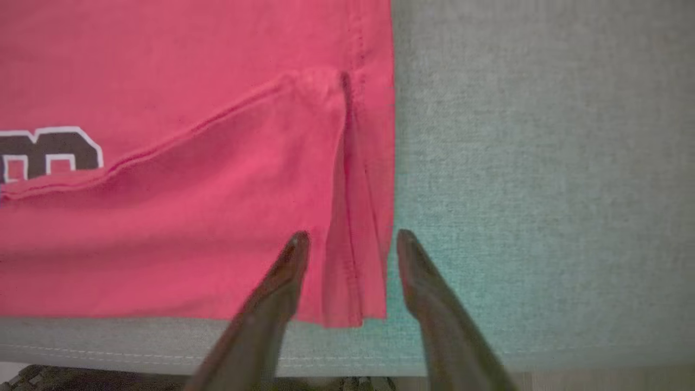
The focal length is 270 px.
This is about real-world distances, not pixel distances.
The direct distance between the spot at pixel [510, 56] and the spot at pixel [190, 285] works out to 18 cm.
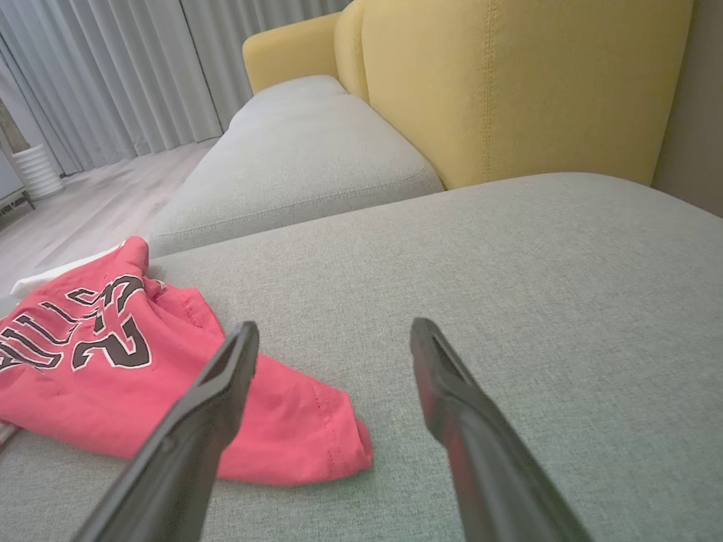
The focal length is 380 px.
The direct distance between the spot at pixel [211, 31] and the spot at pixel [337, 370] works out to 388 cm.
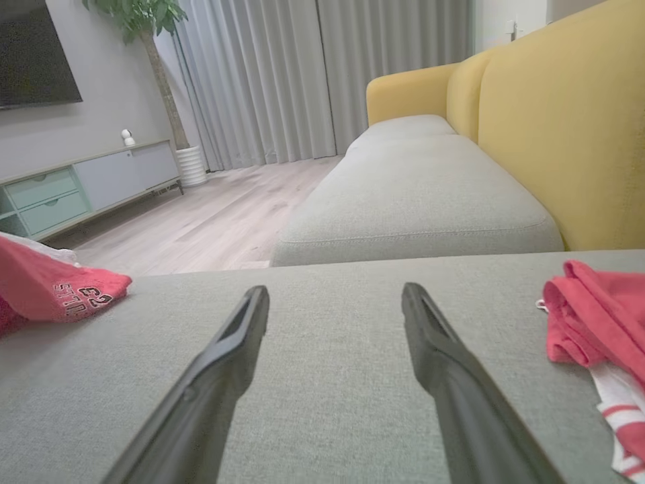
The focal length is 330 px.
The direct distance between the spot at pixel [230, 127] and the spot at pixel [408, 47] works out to 212 cm.
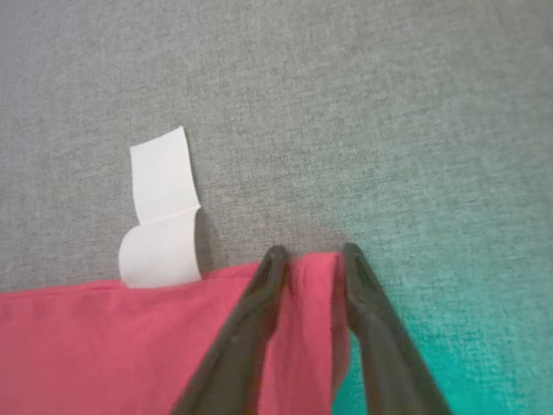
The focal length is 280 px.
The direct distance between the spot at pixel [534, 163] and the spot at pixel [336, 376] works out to 9 cm.
